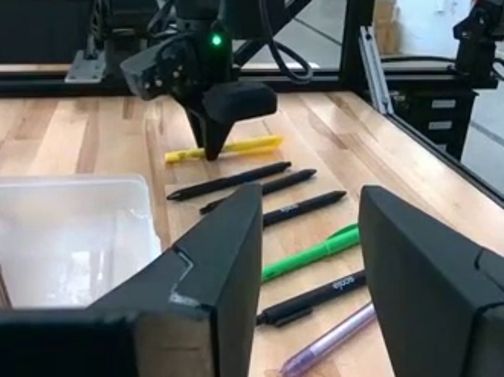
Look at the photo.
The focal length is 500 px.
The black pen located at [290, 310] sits 26 cm from the gripper's fingertips.
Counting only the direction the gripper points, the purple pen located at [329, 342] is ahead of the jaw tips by 15 cm.
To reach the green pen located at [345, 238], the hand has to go right.
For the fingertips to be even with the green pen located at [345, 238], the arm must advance 27 cm.
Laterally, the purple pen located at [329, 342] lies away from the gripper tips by 3 cm to the right.
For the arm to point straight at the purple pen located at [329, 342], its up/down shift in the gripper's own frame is 19 cm down.
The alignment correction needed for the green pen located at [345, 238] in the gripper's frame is 6 cm to the right and 19 cm down.
